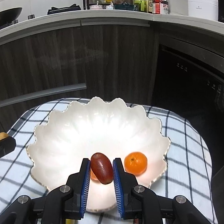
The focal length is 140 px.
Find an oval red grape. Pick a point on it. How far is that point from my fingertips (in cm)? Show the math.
Where the fingertips would meet: pixel (102, 163), depth ≈ 12.9 cm
Oval red grape: pixel (102, 168), depth ≈ 11.1 cm
Ahead = object depth - fingertip depth = 11.1 - 12.9 = -1.8 cm
Right of the fingertips ≈ 0.0 cm
Down from the fingertips ≈ -0.1 cm
Distance = sqrt(ahead^2 + right^2 + down^2) = sqrt((-1.8)^2 + 0.0^2 + (-0.1)^2) = 1.8 cm
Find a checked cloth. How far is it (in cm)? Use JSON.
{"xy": [185, 140], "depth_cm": 31.9}
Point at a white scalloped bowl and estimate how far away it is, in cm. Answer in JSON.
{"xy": [99, 122], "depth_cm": 37.2}
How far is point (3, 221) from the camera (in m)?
0.044
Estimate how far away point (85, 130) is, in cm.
36.5
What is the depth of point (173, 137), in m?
0.336
